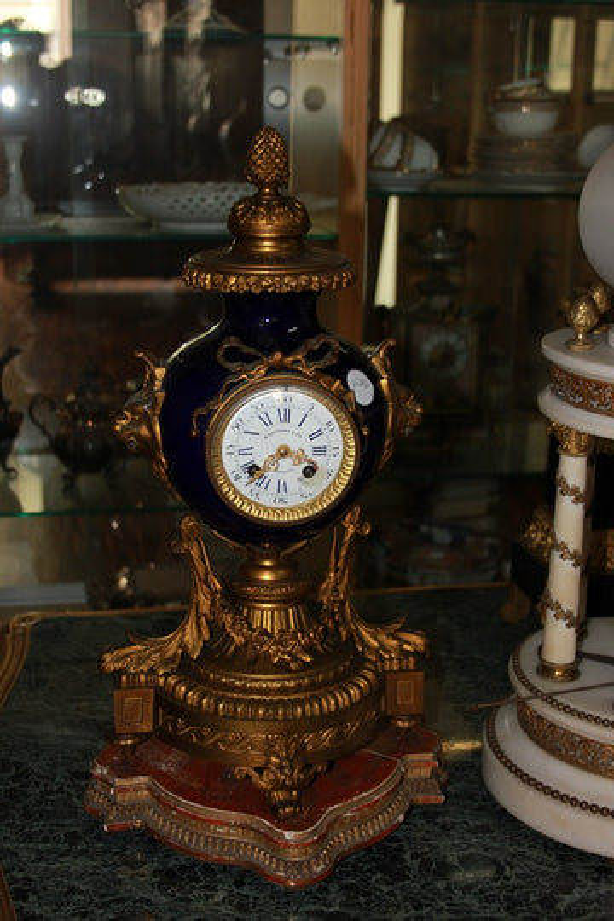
Question: I need the actual distance from the brass ornament at (268, 237) to the red marble base at (246, 812), not the on-screen one.
A: 0.22 metres B: 0.67 metres C: 0.12 metres D: 0.38 metres
Answer: D: 0.38 metres

Question: Say the depth of the red marble base at (246, 812).
A: 0.84 metres B: 1.39 metres
Answer: B: 1.39 metres

Question: What's the depth to the point at (365, 717)?
A: 4.26 metres B: 1.45 metres C: 2.49 metres
Answer: B: 1.45 metres

Question: What is the distance between the camera and the white enamel dial at (282, 449)?
A: 0.71 metres B: 2.59 metres C: 1.36 metres
Answer: C: 1.36 metres

